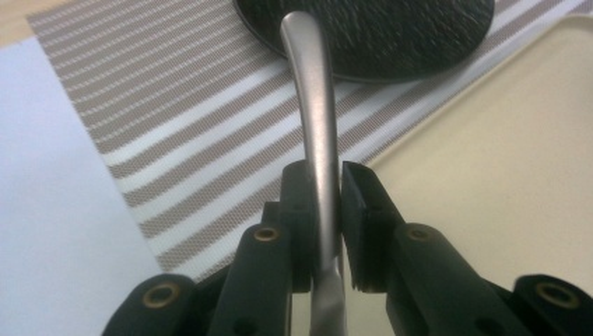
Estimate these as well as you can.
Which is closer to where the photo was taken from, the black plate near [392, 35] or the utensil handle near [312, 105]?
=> the utensil handle
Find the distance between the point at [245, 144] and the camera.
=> 20.3 centimeters
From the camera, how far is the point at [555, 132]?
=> 21.5 centimeters
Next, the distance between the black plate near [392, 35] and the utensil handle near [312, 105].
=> 17.3 centimeters
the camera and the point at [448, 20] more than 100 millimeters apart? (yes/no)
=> yes
